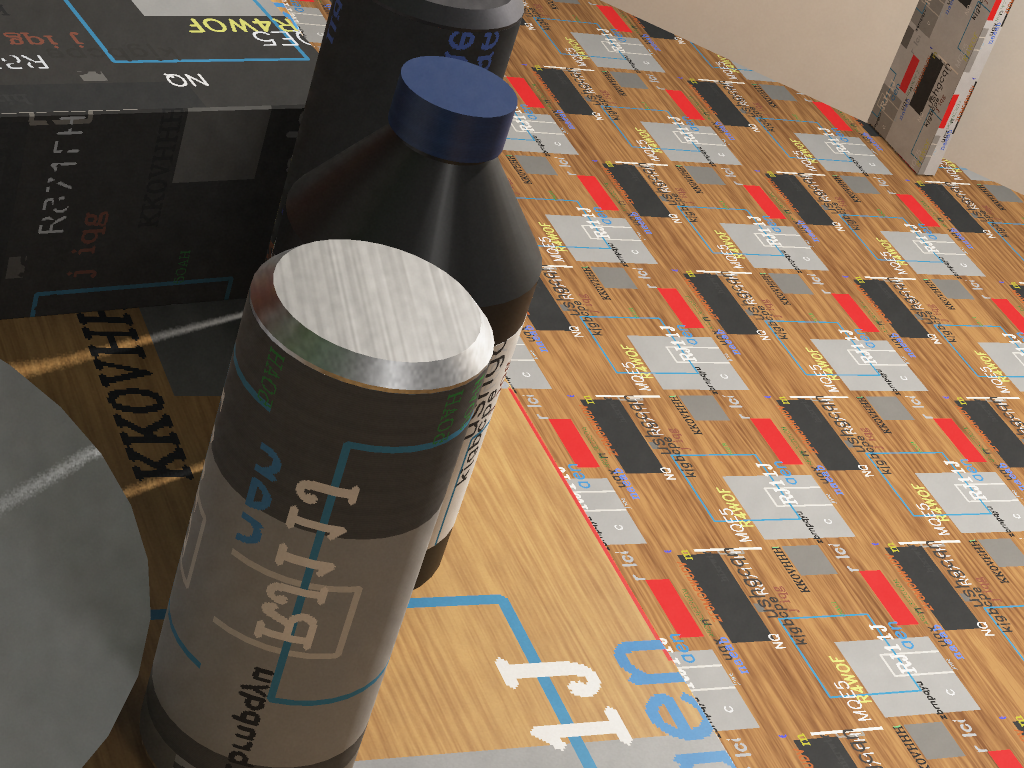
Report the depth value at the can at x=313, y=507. 437 millimetres.
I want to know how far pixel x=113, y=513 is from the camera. 539 millimetres.
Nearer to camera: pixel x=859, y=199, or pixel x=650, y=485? Pixel x=650, y=485.
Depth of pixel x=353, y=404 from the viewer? 423 millimetres.
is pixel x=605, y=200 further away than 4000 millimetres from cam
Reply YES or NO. NO.
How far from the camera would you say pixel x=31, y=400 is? 568 millimetres.
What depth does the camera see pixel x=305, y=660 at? 461 millimetres.
